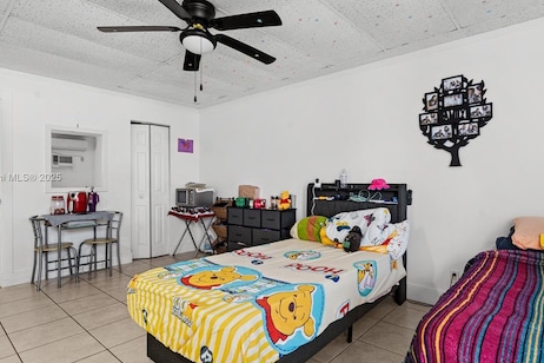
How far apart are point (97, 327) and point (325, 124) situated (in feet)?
10.9

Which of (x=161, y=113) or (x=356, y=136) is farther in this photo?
(x=161, y=113)

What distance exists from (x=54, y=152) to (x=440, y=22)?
5.14 meters

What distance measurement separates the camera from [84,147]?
5118mm

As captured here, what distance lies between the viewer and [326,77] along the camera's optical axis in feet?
13.8

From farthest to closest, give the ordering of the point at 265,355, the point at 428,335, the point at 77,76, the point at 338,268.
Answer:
the point at 77,76, the point at 338,268, the point at 265,355, the point at 428,335

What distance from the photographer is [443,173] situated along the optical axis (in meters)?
3.26

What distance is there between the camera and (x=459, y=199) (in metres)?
3.16

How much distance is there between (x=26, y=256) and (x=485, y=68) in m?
5.76

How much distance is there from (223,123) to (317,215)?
8.54ft

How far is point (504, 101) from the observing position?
2889 millimetres

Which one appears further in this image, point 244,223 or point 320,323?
point 244,223

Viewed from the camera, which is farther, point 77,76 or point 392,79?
point 77,76

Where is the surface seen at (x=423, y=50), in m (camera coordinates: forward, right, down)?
(3.35, 1.62, -1.40)

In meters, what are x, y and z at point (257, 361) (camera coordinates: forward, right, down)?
(1.63, -0.07, 0.89)

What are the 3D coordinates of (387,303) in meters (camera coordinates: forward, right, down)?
(3.41, 1.25, 1.30)

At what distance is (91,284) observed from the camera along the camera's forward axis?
4228 millimetres

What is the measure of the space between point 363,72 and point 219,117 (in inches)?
110

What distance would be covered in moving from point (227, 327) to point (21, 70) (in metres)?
4.38

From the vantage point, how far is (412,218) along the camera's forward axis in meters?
3.50

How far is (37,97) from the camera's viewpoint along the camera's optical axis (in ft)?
14.4

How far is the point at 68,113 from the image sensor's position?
4653mm

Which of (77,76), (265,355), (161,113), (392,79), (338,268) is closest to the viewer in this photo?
(265,355)
